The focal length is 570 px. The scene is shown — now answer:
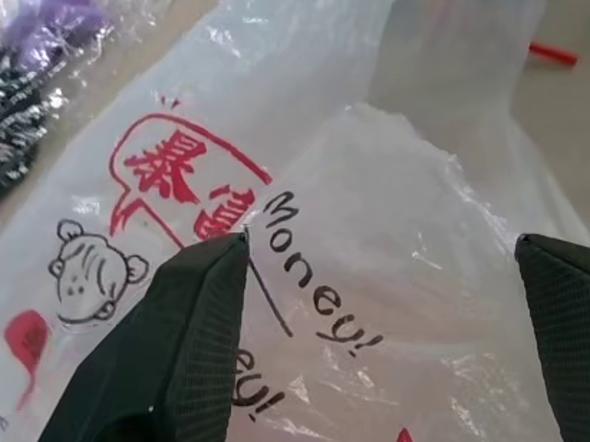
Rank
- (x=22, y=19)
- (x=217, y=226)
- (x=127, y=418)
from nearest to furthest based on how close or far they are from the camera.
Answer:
1. (x=127, y=418)
2. (x=217, y=226)
3. (x=22, y=19)

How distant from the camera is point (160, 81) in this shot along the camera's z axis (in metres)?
0.168

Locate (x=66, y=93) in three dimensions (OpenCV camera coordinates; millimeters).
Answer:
(-169, -95, 426)

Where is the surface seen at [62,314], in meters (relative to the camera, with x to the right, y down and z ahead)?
(-0.064, 0.026, 0.159)

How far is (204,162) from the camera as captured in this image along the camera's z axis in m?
0.158

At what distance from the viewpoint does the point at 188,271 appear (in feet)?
0.266

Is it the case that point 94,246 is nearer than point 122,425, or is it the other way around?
point 122,425

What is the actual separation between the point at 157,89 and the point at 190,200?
3.7 cm

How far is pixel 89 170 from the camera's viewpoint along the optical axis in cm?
16.9

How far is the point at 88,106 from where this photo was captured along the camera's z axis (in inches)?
15.87

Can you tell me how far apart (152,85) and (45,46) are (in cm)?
34.2

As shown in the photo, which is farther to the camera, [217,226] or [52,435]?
[217,226]

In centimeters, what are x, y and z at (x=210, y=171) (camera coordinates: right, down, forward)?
(-2.3, -1.4, 15.7)

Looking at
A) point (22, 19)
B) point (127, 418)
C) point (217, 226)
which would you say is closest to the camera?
point (127, 418)

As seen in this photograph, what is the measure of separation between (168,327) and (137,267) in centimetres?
8.7

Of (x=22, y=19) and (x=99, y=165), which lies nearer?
(x=99, y=165)

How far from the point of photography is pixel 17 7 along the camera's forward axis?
46.2cm

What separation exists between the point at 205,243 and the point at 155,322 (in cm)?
2.4

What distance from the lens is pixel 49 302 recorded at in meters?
0.162

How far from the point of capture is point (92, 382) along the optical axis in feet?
0.214

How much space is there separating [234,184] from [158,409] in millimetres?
97

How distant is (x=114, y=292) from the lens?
0.153m

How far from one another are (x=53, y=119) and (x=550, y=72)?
34.7 cm
